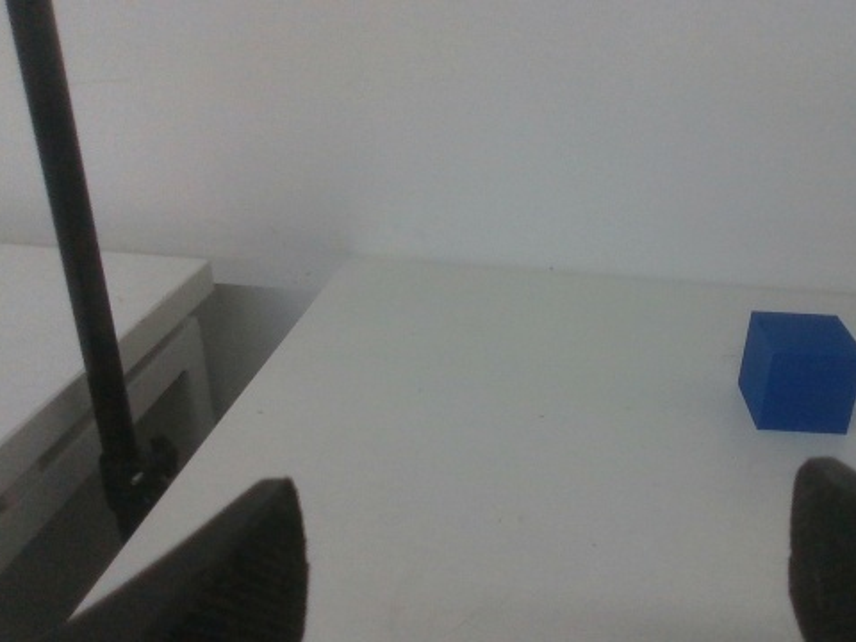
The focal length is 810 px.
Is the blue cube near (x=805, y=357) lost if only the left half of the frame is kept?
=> Yes.
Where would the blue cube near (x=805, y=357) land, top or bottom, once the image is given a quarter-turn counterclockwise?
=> Top.
